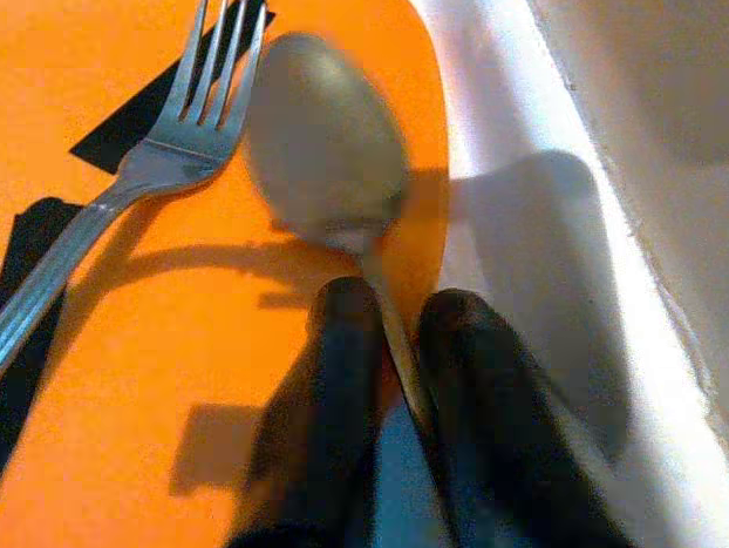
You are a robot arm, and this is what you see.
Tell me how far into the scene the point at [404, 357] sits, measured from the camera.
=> Roughly 0.090 m from the viewpoint.
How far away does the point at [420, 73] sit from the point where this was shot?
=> The camera is 0.133 m from the point at [420, 73].
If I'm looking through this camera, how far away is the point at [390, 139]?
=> Somewhere near 0.122 m.
